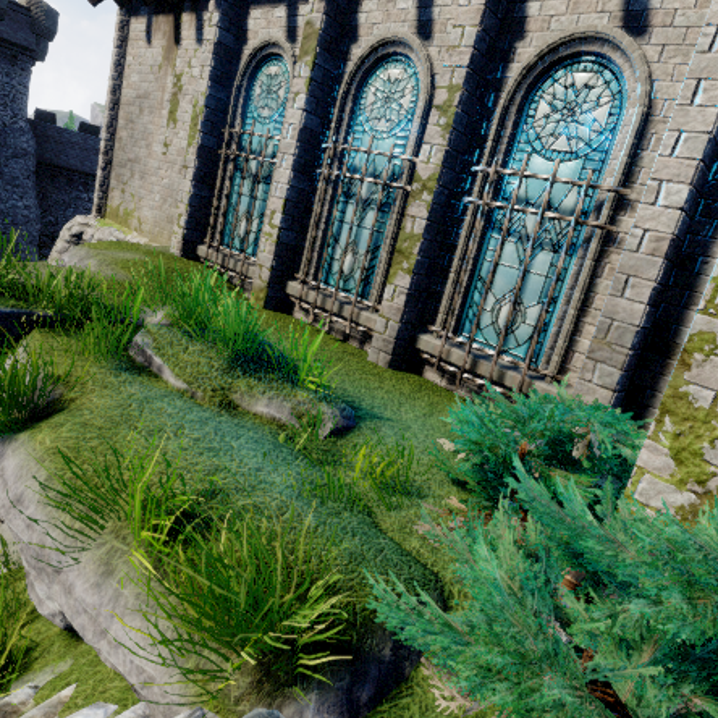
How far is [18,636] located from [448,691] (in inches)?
143

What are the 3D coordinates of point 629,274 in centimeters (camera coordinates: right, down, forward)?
(286, -89, 526)

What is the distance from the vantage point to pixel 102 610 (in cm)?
308

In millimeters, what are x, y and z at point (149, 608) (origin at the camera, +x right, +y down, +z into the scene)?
(-1156, 1393, 2984)

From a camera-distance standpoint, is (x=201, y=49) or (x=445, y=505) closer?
(x=445, y=505)

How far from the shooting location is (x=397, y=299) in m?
7.32

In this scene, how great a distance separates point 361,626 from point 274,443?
2.17m

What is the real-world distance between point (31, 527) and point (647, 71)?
23.0 feet

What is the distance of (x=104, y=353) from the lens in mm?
5200

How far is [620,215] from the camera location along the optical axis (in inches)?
224

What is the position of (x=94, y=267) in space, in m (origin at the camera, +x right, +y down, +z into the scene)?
(-4.47, -1.57, 9.12)

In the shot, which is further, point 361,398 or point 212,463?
point 361,398

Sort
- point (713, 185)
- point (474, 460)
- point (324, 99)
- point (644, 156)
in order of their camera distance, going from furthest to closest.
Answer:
point (324, 99) → point (644, 156) → point (713, 185) → point (474, 460)

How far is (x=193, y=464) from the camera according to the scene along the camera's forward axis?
3.95 metres

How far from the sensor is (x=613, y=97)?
578cm

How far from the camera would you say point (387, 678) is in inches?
110

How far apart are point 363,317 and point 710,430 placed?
580 cm

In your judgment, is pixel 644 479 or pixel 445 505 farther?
pixel 445 505

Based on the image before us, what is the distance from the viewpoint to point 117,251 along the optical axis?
1029 cm

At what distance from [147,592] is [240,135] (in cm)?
963

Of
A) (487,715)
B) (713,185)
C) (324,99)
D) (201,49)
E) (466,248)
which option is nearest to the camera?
(487,715)

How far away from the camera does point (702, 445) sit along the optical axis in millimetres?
2727

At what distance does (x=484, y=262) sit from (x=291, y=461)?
4005 mm
